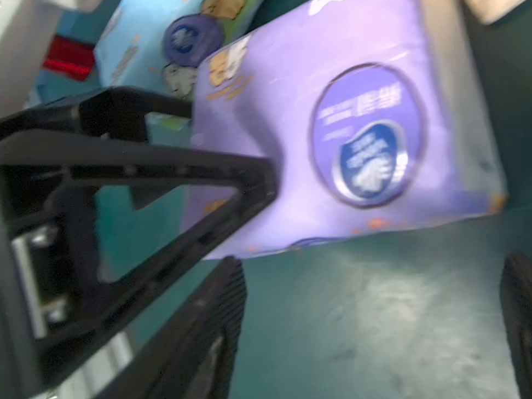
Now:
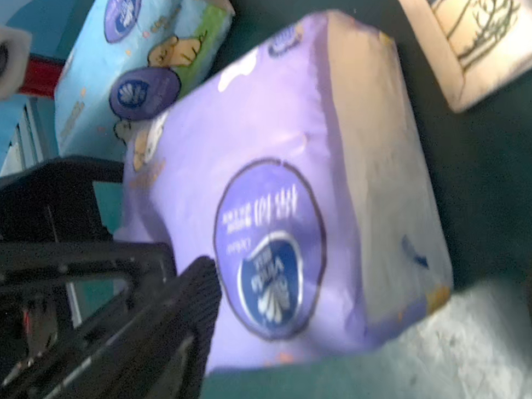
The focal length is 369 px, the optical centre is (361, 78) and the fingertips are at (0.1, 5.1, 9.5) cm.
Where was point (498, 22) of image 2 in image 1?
out of view
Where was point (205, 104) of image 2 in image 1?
[296, 25]
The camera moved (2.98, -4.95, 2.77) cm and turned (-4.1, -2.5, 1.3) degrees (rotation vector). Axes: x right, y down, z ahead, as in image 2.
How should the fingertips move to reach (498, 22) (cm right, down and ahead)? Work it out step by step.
Same point in image 1: out of view, so can't triangulate
Estimated depth ≈ 13.3 cm
Right of the camera = (x − centre x) × depth / focal length = (498 − 361) × 13.3 / 369 = 4.9 cm
Down from the camera = (y − centre y) × depth / focal length = (22 − 78) × 13.3 / 369 = -2.0 cm
Offset = (right, down, depth) − fingertips = (4.9, -2.0, 13.3) − (0.1, 5.1, 9.5) = (4.8, -7.1, 3.8) cm
Between the fingers? no
